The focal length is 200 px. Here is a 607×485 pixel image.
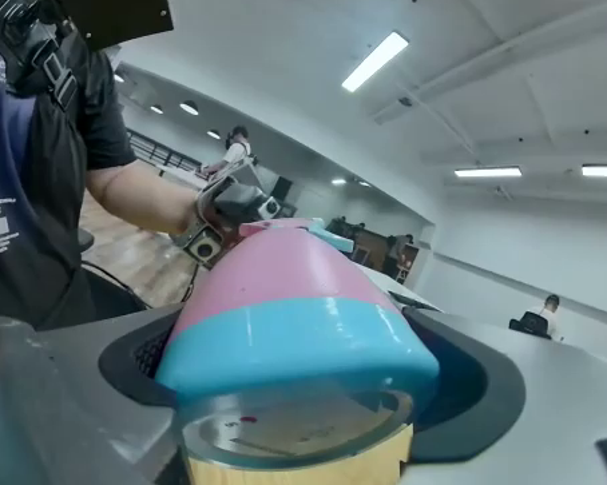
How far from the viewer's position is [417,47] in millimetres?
1853

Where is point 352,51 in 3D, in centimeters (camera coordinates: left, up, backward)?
(-87.2, 327.3, -249.9)

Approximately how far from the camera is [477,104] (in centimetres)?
214.9

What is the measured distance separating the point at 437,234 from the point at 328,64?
211.30 inches

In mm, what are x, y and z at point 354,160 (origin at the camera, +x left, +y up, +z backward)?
(-1205, 1862, -4324)

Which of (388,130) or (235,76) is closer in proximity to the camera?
(235,76)

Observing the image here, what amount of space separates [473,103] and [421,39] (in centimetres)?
135.9

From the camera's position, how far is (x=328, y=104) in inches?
148.44

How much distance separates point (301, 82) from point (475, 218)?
540.2 cm

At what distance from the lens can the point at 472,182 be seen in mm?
4135

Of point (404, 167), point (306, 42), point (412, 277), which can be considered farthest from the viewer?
point (412, 277)

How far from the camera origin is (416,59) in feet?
6.812

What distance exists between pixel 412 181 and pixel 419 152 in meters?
0.782

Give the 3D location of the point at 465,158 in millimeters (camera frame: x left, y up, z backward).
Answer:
(-3614, 1713, -3475)

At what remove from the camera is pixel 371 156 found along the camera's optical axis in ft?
14.404

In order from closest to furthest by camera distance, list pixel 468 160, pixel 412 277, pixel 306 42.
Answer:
pixel 306 42 → pixel 468 160 → pixel 412 277

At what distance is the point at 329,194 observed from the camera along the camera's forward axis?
6.227m

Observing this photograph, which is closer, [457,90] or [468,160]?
[457,90]

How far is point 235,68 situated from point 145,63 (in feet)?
6.877

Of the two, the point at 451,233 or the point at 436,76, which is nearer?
the point at 436,76

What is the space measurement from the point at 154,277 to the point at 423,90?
4393 mm

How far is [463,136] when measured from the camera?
3040mm

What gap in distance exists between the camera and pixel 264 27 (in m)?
2.462
